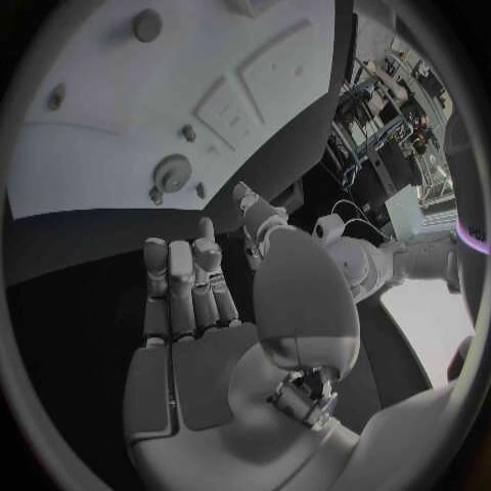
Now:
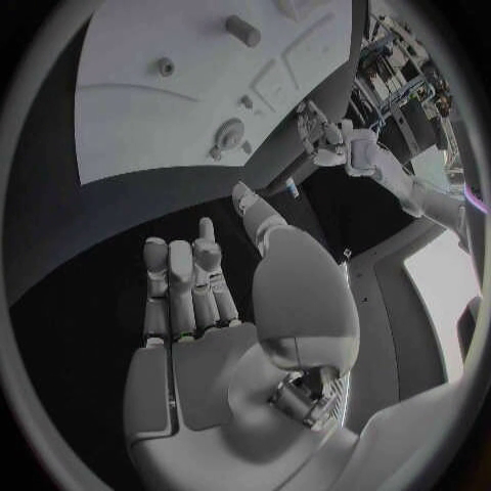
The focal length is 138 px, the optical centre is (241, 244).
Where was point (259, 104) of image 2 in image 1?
[209, 138]
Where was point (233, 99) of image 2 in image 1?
[172, 130]
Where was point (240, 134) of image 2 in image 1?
[186, 174]
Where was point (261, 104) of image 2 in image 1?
[212, 138]
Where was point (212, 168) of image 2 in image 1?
[160, 211]
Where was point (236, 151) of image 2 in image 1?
[186, 194]
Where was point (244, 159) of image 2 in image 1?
[200, 203]
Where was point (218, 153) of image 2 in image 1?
[158, 197]
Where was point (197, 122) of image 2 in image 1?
[126, 158]
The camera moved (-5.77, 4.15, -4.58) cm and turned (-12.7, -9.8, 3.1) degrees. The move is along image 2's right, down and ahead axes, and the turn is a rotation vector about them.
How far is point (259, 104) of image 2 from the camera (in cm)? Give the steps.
In image 1: (209, 138)
Lens distortion: too large to triangulate
Depth: about 20.3 cm
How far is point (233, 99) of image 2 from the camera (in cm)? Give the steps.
In image 1: (172, 130)
Lens distortion: too large to triangulate
Depth: about 16.5 cm
